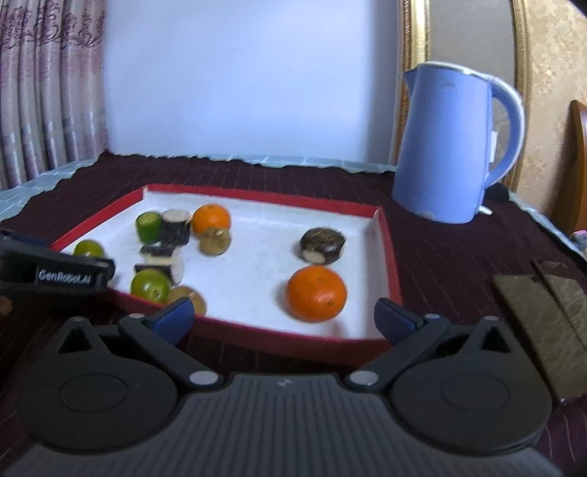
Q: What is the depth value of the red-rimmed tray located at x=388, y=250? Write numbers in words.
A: Two hundred twenty-nine millimetres
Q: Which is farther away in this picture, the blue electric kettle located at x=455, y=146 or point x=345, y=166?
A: Point x=345, y=166
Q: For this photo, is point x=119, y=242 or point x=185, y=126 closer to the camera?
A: Point x=119, y=242
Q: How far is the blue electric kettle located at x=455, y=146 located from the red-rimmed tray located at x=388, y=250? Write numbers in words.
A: Two hundred twenty-one millimetres
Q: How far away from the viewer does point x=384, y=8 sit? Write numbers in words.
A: Five hundred seventy-eight millimetres
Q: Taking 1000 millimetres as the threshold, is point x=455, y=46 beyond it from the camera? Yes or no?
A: No
